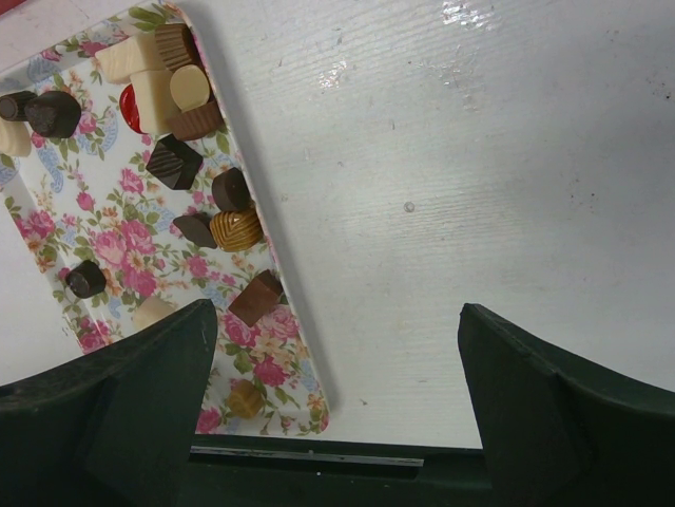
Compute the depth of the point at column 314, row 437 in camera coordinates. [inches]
It's about 14.1 inches away.
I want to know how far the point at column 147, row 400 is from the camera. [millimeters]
It's 98 millimeters away.
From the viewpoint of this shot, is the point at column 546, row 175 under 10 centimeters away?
No
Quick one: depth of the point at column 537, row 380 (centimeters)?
Looks like 8.8 centimeters.
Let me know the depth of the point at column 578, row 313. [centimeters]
That's 25.0 centimeters.
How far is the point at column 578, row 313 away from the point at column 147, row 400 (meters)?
approx 0.232 meters
